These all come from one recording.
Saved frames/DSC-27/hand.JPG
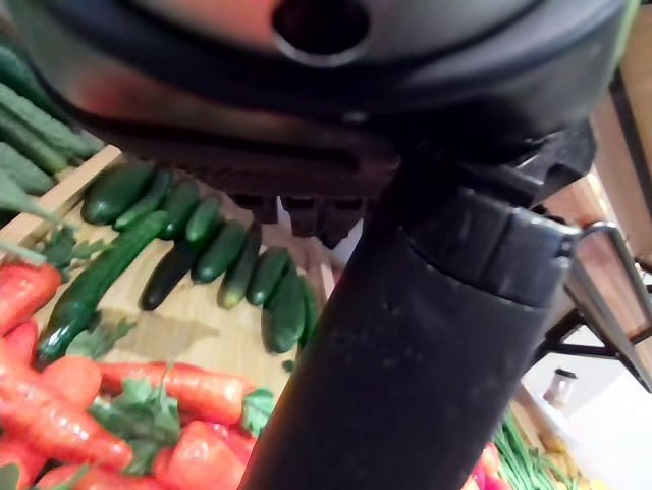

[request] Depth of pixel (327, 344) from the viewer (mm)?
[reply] About 64 millimeters from the camera.
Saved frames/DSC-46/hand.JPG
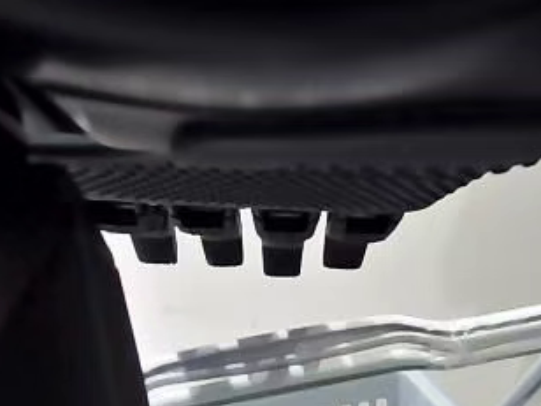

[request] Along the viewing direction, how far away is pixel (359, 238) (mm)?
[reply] 123 millimeters or so.
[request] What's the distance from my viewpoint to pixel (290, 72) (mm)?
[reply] The depth is 55 millimeters.
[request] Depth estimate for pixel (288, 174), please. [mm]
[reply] Maybe 73 millimeters.
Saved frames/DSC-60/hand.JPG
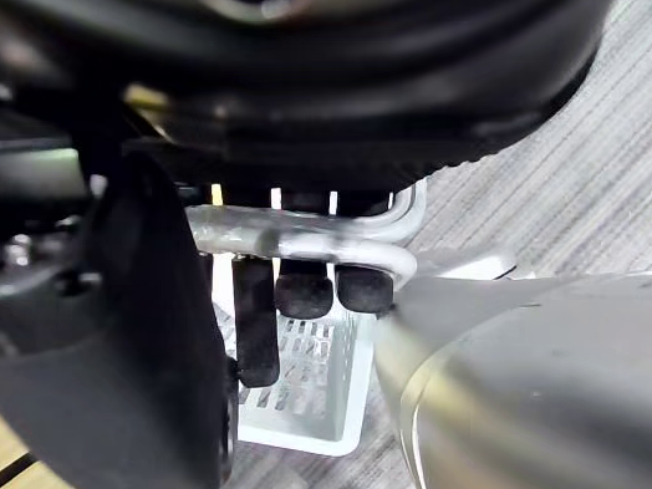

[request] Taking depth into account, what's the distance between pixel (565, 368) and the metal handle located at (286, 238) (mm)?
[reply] Best guess: 64 millimeters.
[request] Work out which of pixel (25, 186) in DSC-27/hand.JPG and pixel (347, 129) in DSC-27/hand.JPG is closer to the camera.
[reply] It's pixel (347, 129) in DSC-27/hand.JPG.
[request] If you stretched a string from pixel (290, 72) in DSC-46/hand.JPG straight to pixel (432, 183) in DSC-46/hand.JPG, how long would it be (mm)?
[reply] Roughly 33 millimeters.
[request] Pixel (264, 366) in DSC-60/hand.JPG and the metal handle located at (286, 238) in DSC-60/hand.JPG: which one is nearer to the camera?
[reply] The metal handle located at (286, 238) in DSC-60/hand.JPG is in front.
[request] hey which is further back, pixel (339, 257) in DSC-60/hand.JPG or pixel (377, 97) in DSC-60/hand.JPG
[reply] Pixel (339, 257) in DSC-60/hand.JPG is the farther one.
